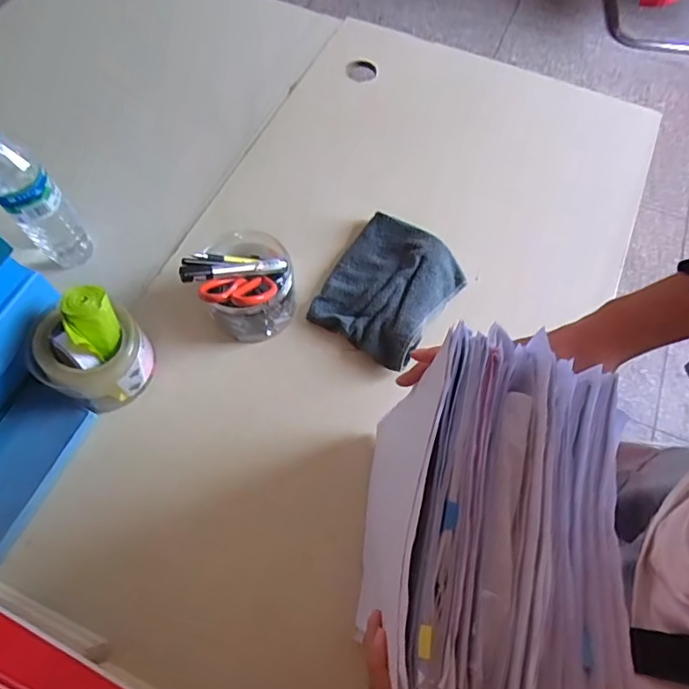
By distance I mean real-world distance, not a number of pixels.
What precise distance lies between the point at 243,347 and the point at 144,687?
37.5 centimetres

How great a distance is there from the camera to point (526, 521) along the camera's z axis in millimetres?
276

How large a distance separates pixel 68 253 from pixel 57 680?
1.844 ft

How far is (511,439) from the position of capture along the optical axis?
289mm

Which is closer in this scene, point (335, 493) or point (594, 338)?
point (594, 338)

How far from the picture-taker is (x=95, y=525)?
1.821 feet

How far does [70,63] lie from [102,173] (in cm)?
22.2

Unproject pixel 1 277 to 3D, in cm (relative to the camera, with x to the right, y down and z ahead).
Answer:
(-37.0, -7.2, 53.7)

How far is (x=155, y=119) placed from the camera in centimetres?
112.2

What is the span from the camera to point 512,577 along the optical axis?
26.6 cm

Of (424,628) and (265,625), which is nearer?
(424,628)

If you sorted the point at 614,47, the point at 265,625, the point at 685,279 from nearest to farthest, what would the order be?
the point at 685,279, the point at 265,625, the point at 614,47

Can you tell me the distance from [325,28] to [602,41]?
1.924 metres

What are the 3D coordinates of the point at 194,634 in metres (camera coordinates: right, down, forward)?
(-0.154, 0.299, 0.514)

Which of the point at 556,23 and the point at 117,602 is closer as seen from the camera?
the point at 117,602

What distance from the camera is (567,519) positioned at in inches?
10.85

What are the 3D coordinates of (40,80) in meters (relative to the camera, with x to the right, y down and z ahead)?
(-0.625, -0.543, 1.027)

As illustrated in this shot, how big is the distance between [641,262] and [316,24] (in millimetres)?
1352

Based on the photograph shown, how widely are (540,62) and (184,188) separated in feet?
6.092

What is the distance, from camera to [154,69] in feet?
3.520

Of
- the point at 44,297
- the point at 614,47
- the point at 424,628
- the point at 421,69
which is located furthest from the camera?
the point at 614,47

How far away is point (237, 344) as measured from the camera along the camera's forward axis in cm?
65.1

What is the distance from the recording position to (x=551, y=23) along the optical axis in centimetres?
235.5
